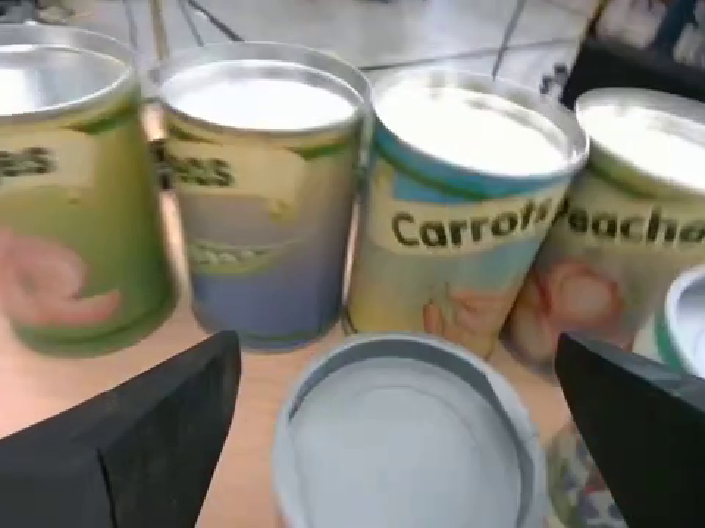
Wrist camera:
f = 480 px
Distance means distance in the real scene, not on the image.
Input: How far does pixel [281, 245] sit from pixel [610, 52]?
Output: Roughly 238.1 cm.
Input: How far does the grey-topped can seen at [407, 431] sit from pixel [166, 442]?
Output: Roughly 6.2 cm.
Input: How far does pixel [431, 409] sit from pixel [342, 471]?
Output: Roughly 2.7 cm.
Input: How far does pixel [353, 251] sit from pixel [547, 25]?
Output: Roughly 494.5 cm.
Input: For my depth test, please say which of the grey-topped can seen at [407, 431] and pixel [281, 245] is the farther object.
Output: The more distant is pixel [281, 245].
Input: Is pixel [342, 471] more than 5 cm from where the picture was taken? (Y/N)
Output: Y.
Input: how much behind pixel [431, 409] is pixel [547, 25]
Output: by 414.6 cm
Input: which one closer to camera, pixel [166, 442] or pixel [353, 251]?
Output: Looks like pixel [166, 442].
